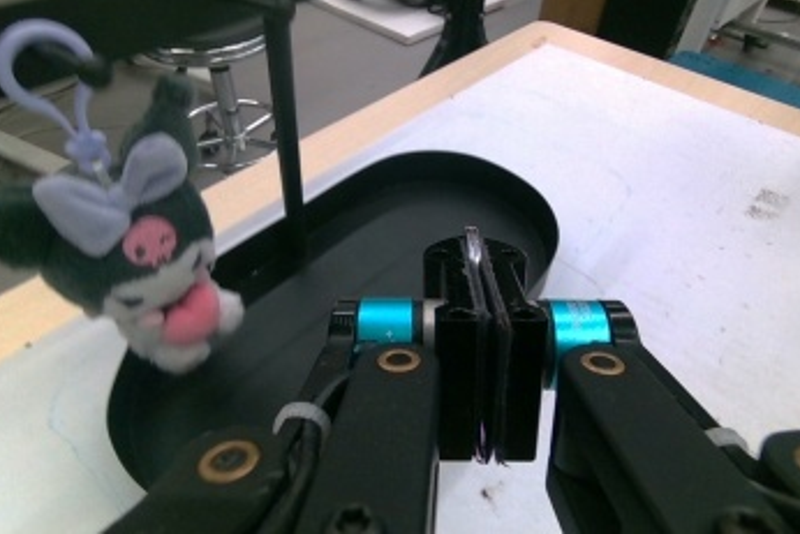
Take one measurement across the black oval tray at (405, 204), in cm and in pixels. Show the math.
Real span ~ 29.3 cm
Edge pixels: (109, 401), (533, 189)
Span in pixels = sqrt((533 - 109)**2 + (401 - 189)**2) = 474 px
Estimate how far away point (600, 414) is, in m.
0.06
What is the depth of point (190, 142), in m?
0.20
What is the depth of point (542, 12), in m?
2.25
